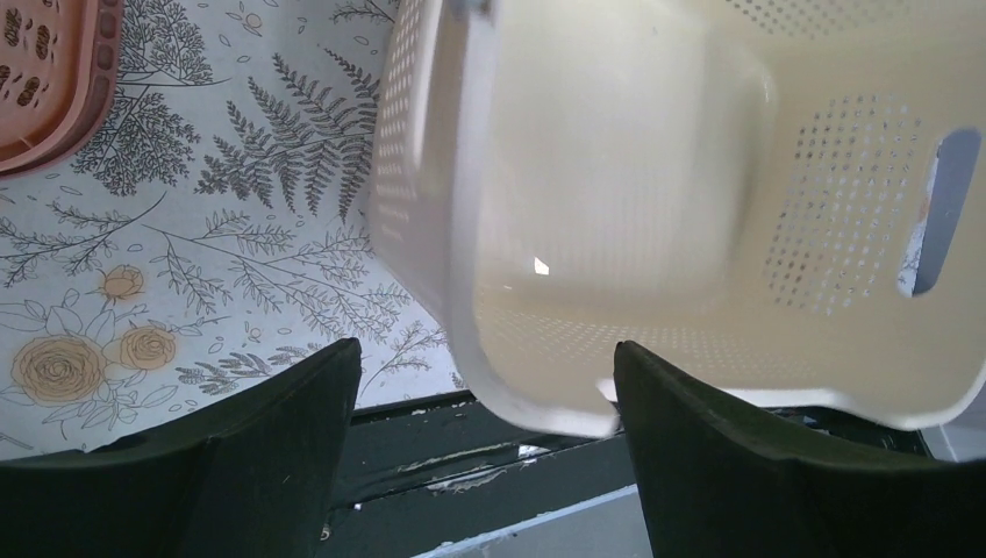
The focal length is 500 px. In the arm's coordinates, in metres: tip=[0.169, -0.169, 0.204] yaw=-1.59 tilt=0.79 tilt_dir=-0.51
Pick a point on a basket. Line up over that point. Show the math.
Basket: at (658, 162)
Going straight down, the gripper lands at: (360, 258)
Gap right in the image ≈ 0.223 m
Gap up in the image ≈ 0.064 m
Image right, in the arm's axes = (cos(yaw), sin(yaw)) = (cos(-1.59), sin(-1.59)) = (-0.019, -1.000)
Image up, in the arm's axes = (-sin(yaw), cos(yaw)) = (1.000, -0.019)
Move = gap right * image right + gap up * image up = 0.223 * (-0.019, -1.000) + 0.064 * (1.000, -0.019) = (0.060, -0.224) m
Goal = tip + move = (0.169, -0.169) + (0.060, -0.224) = (0.229, -0.393) m
Distance to move = sqrt(0.060^2 + (-0.224)^2) = 0.232 m
Lined up before the move (within 0.02 m)? 0.232 >= 0.02, so no
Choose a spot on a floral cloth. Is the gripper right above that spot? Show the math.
Floral cloth: at (190, 267)
Going straight down, the gripper lands at: (360, 258)
Gap right in the image ≈ -0.096 m
Gap up in the image ≈ -0.001 m
Image right, in the arm's axes = (cos(yaw), sin(yaw)) = (cos(-1.59), sin(-1.59)) = (-0.019, -1.000)
Image up, in the arm's axes = (-sin(yaw), cos(yaw)) = (1.000, -0.019)
Move = gap right * image right + gap up * image up = -0.096 * (-0.019, -1.000) + (-0.001) * (1.000, -0.019) = (0.001, 0.096) m
Goal = tip + move = (0.169, -0.169) + (0.001, 0.096) = (0.170, -0.073) m
Distance to move = sqrt(0.001^2 + 0.096^2) = 0.096 m
Lined up (within 0.02 m)? 0.096 >= 0.02, so no
